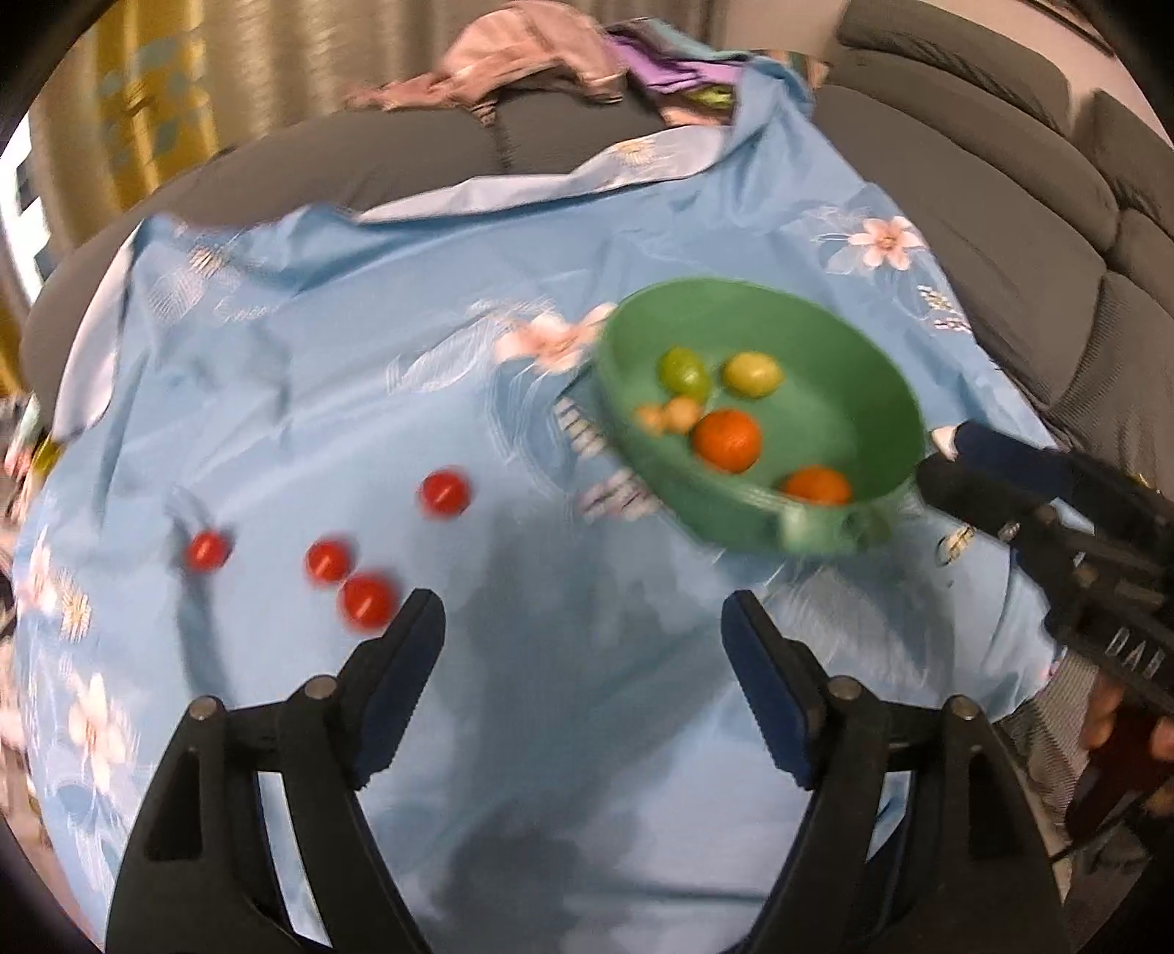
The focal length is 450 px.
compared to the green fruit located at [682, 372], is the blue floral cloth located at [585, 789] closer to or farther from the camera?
closer
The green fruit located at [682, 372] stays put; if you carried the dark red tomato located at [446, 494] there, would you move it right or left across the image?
right
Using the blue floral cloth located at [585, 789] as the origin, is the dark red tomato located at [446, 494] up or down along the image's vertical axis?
up
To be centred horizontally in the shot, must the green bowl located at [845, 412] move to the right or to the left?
left
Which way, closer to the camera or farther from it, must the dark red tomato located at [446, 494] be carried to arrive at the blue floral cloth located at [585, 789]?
closer
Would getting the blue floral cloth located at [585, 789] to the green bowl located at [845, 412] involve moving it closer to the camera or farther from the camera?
farther
